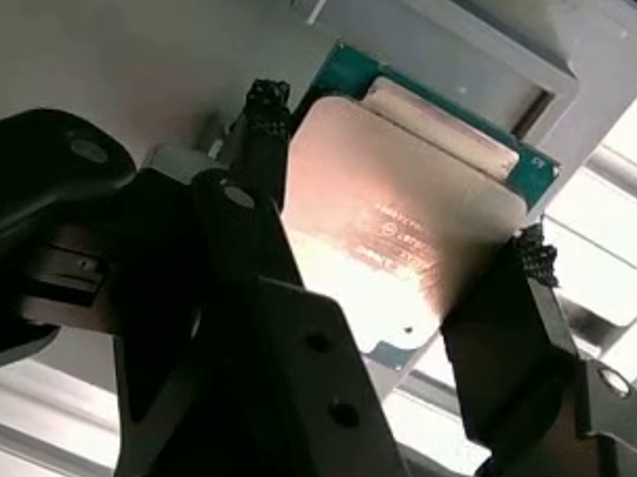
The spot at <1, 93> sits 18 centimetres from the camera.
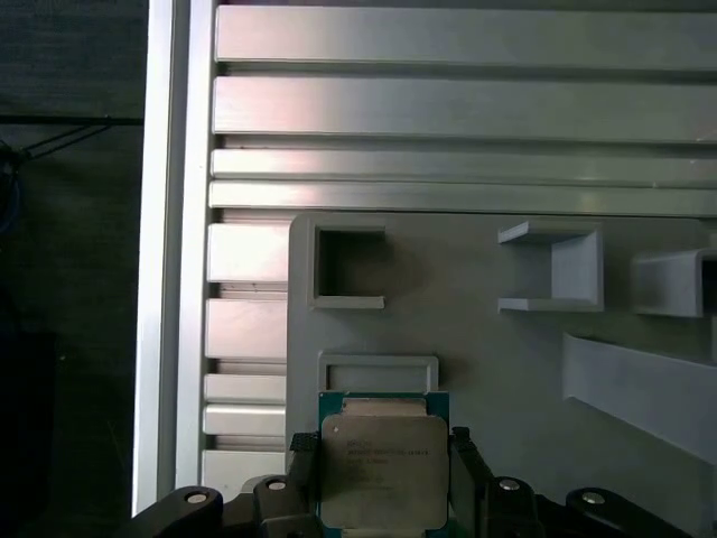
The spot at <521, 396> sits 23 centimetres from the camera.
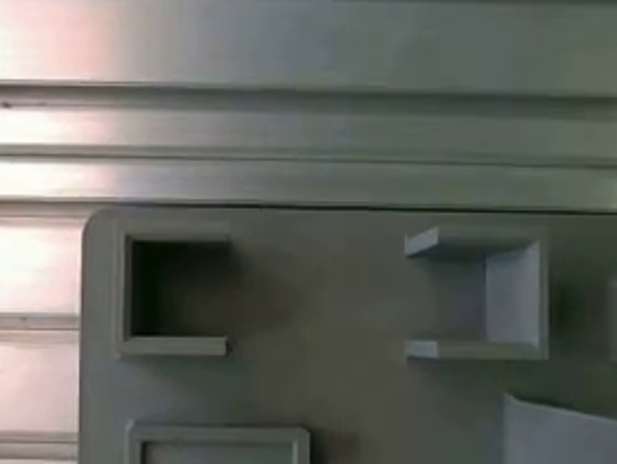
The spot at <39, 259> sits 30 centimetres from the camera.
